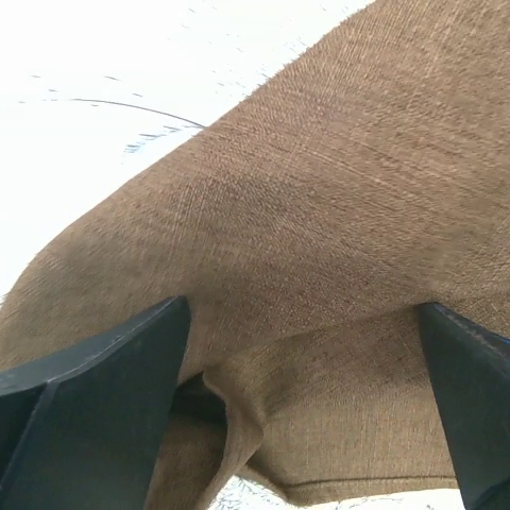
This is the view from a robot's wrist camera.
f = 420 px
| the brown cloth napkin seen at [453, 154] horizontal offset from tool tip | Right 0.044 meters. |
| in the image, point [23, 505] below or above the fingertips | Below. |
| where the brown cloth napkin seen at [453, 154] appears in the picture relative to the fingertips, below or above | Above. |
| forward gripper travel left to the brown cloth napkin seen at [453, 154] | 0.020 meters. |
